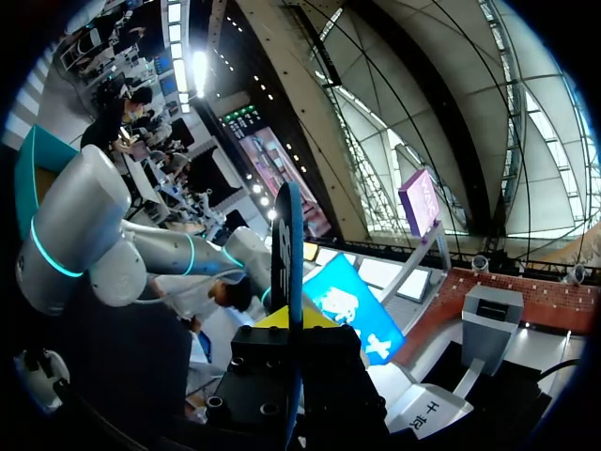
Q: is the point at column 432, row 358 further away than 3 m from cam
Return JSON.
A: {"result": false}
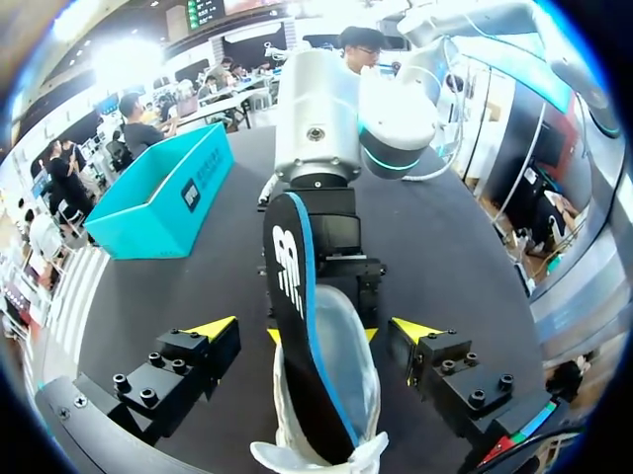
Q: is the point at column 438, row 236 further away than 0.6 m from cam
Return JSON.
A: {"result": false}
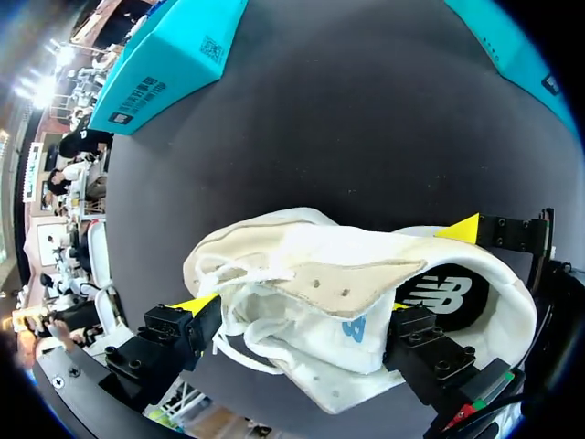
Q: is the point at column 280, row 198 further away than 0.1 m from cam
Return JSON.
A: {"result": true}
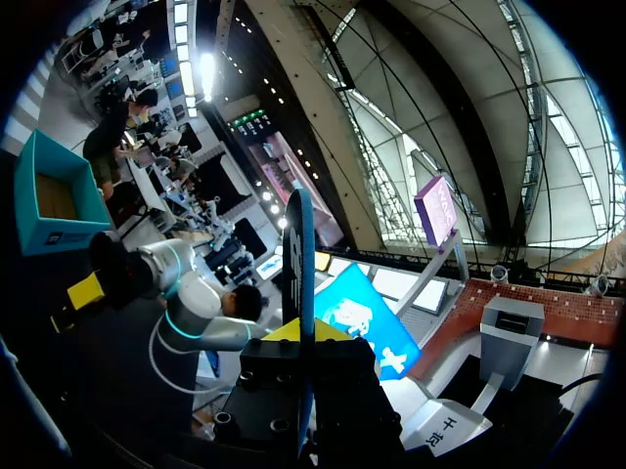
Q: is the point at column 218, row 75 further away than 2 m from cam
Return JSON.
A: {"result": true}
